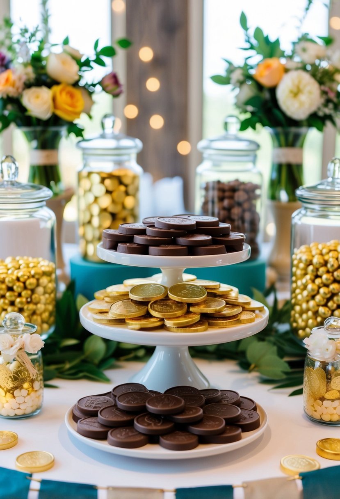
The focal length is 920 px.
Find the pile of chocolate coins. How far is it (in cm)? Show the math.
Location: (165, 417)
Edges: (72, 417), (259, 417)
Span in pixels = 259 - 72 = 187 px
Real span ≈ 22.9 cm
Distance = focal length × real span / span in pixels = 920 × 22.9 / 187 = 112.7 cm
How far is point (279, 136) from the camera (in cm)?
165.6
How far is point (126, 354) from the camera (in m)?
1.449
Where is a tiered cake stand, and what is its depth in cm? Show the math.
Location: (166, 342)
Edges: (156, 390), (187, 256)
Span in pixels = √((187 - 156)² + (390 - 256)²) = 138 px
Real span ≈ 17.5 cm
Distance = focal length × real span / span in pixels = 920 × 17.5 / 138 = 116.7 cm
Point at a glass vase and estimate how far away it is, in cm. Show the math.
Location: (45, 156)
Edges: (40, 127), (53, 195)
Span in pixels = √((53 - 40)² + (195 - 127)²) = 69 px
Real span ≈ 12.1 cm
Distance = focal length × real span / span in pixels = 920 × 12.1 / 69 = 161.3 cm
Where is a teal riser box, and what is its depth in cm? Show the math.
Location: (119, 273)
Edges: (71, 274), (265, 274)
Span in pixels = 265 - 71 = 194 px
Real span ≈ 32.3 cm
Distance = focal length × real span / span in pixels = 920 × 32.3 / 194 = 153.2 cm
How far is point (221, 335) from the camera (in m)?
1.150
